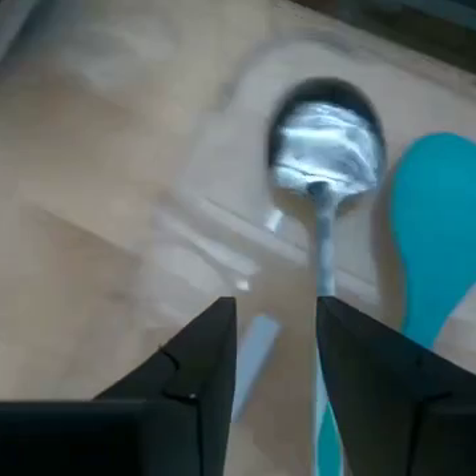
(1) what sideways move puts the gripper in line with the silver spoon near (325, 141)?
Solution: right: 0.7 in
(2) How far across, left or right, is the teal spoon near (447, 224) from the jaws?
Solution: right: 2.3 in
(3) Estimate the distance from the camera to the silver spoon near (325, 141).
Solution: 5.3 in
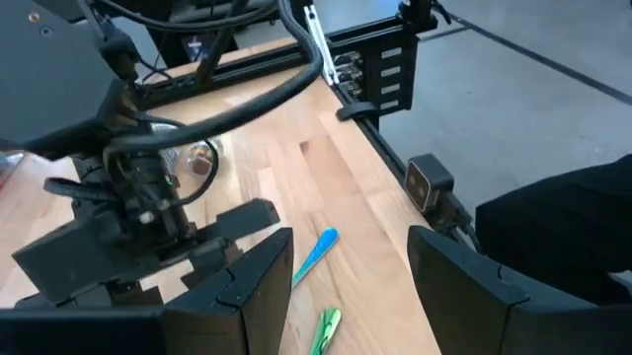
(4) what sideways move puts the gripper in line with the spoon handle near (316, 255)?
Solution: left: 0.5 in
(5) Estimate the distance from the camera to the spoon handle near (316, 255).
Solution: 12.6 in
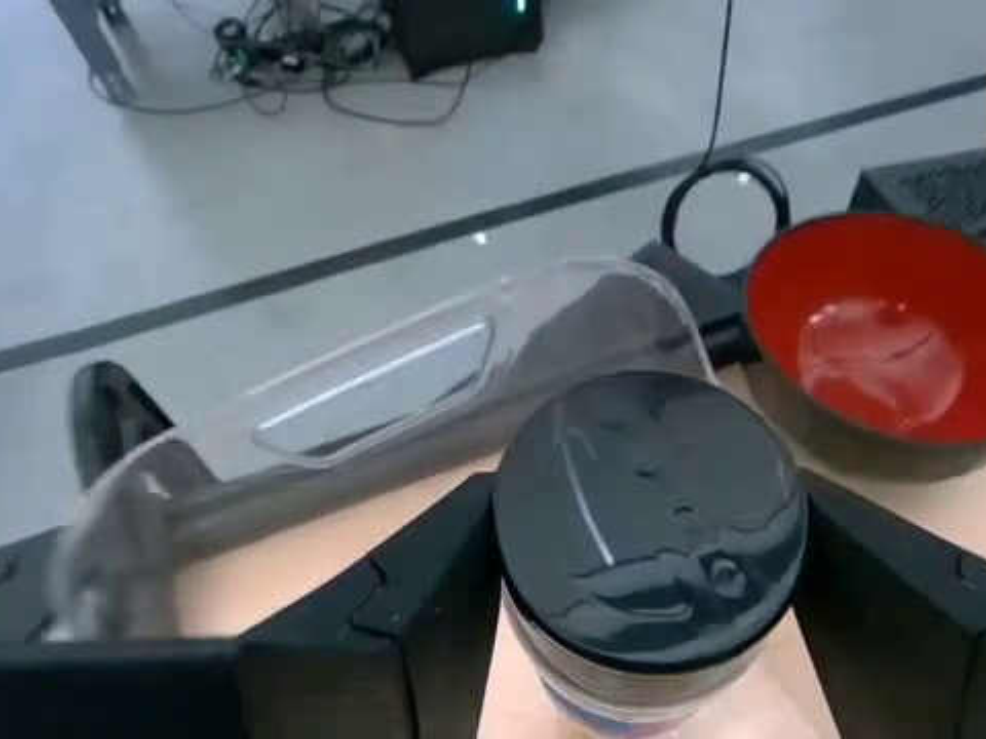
(6) Estimate the distance from the camera to the small jar.
Solution: 3.3 in
